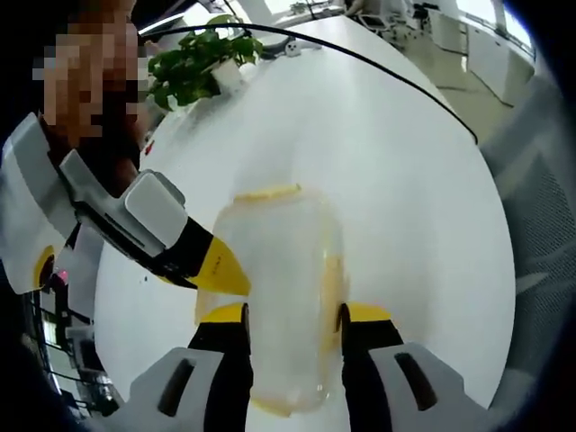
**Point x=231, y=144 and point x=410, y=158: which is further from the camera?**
point x=231, y=144

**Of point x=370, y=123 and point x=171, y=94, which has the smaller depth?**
point x=370, y=123

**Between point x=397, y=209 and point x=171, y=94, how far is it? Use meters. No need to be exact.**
approximately 0.63 m

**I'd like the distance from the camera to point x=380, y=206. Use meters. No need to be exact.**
approximately 0.19 m

